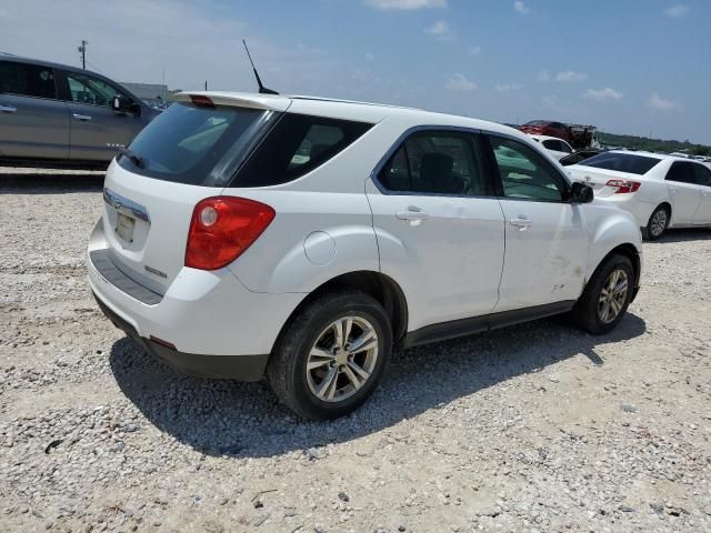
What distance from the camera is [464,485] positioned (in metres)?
2.99

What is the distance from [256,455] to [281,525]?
0.52m

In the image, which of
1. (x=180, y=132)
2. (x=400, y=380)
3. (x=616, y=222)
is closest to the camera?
(x=180, y=132)

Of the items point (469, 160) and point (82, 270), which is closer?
point (469, 160)

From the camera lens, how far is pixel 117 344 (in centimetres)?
404

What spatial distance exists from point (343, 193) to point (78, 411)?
184 cm

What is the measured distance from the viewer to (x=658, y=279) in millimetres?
7750

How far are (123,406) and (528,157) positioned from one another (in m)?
3.19

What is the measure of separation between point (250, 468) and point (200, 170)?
4.90ft

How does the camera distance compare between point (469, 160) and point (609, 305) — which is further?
point (609, 305)

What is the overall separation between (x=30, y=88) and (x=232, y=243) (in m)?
8.02

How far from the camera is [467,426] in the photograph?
3537 millimetres

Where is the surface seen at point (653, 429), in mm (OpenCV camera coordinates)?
(1873, 1022, 3756)

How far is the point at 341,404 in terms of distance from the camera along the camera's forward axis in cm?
338

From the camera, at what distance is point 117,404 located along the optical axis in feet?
10.9

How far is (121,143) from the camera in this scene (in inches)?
391

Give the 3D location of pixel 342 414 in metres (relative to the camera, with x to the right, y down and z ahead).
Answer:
(-0.07, 0.85, 3.42)

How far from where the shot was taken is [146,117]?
1035 cm

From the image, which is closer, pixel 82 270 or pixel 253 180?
pixel 253 180

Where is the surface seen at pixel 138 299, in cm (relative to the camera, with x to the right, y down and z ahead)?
(-108, 16, 299)

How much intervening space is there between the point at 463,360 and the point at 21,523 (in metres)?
2.99

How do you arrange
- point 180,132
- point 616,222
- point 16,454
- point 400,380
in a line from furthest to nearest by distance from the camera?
point 616,222, point 400,380, point 180,132, point 16,454

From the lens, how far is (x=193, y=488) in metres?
2.75
